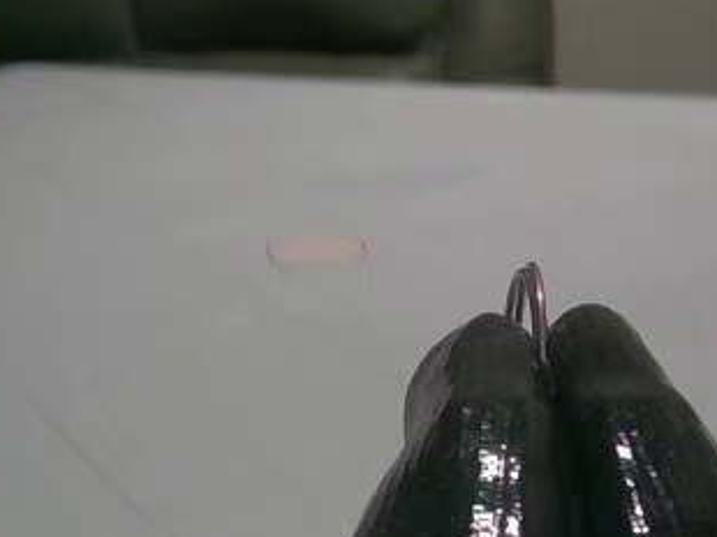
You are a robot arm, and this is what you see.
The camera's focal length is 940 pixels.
Need depth of point (308, 283) from the camera. Use millimeters. No need to be exact.
Roughly 433 mm.
Need depth of point (47, 91) from the camera. Use millimeters. No need to be exact.
Roughly 896 mm.
Need depth of point (318, 399) from the camera. Use millimeters. No need to be exact.
Roughly 340 mm.
Need depth of point (685, 403) from the camera. Use millimeters. No need to be exact.
Roughly 73 mm.
Need depth of point (553, 352) from the camera. Use millimeters. No need to be exact.
Roughly 90 mm.
Need depth of point (149, 464) from the camera. Use millimeters. No need to be exact.
Roughly 307 mm.
